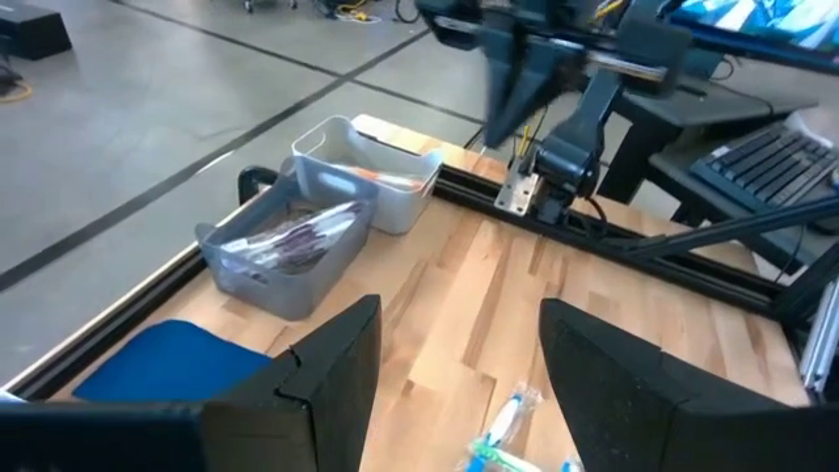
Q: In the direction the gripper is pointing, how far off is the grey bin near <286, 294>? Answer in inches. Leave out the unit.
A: 11.4
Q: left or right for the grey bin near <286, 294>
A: left
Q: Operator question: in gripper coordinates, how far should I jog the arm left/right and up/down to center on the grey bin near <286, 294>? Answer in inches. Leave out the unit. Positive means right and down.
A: [-5.9, 5.6]
